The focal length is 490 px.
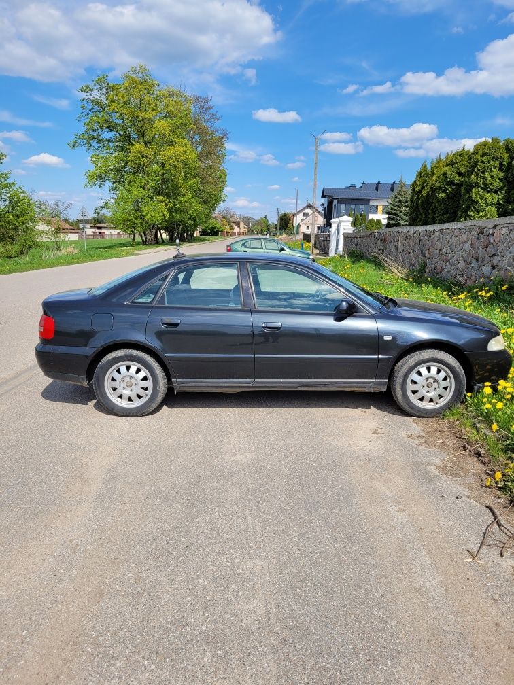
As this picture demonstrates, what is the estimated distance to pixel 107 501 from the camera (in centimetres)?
323

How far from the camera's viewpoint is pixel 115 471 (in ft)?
12.0

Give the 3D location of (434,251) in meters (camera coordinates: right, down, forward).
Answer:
(4.38, -2.26, 12.21)

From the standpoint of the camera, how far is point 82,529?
2.91m

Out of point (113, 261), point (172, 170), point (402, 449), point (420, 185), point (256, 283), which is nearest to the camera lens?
point (402, 449)

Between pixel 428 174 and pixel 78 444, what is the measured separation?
15741 mm

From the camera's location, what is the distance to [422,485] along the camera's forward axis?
3.47 m

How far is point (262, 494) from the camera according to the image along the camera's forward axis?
3.33 meters

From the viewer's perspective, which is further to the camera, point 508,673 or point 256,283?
point 256,283

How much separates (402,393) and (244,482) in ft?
6.47

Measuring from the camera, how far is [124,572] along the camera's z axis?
2.53 m

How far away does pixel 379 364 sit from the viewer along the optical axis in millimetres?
4695

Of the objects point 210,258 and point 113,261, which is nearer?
point 210,258

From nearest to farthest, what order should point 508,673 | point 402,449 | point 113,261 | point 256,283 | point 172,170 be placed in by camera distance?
1. point 508,673
2. point 402,449
3. point 256,283
4. point 113,261
5. point 172,170

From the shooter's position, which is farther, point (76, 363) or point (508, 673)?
point (76, 363)

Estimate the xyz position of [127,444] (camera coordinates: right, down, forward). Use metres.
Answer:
(-1.09, 0.86, 4.14)

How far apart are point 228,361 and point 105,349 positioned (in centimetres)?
120

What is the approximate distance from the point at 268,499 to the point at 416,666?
56.2 inches

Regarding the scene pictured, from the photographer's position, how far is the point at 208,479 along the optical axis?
3533 mm

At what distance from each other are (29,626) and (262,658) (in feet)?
3.40

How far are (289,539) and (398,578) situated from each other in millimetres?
619

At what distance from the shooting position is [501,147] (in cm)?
1159

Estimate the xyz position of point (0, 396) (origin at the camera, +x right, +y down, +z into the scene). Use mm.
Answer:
(-2770, 583, 5328)
